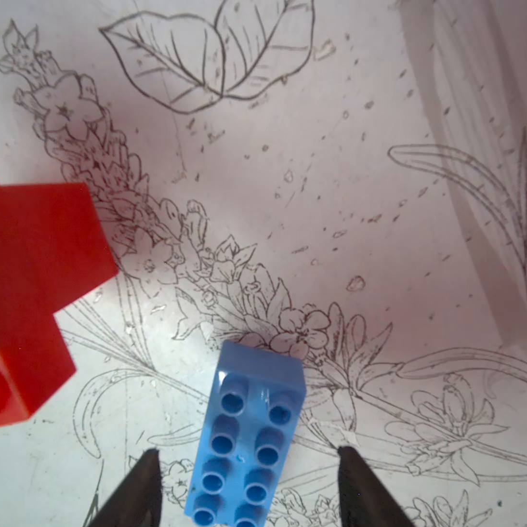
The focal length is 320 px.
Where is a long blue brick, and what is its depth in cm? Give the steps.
Position in the image: (247, 446)
Edges: (224, 525), (268, 352)
Apparent size = √((268 - 224)² + (525 - 352)²) = 179 px
True size ≈ 6.4 cm
Depth = focal length · true size / apparent size = 320 · 6.4 / 179 = 11.4 cm
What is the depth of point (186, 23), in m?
0.099
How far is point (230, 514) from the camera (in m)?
0.122
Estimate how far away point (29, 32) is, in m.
0.101
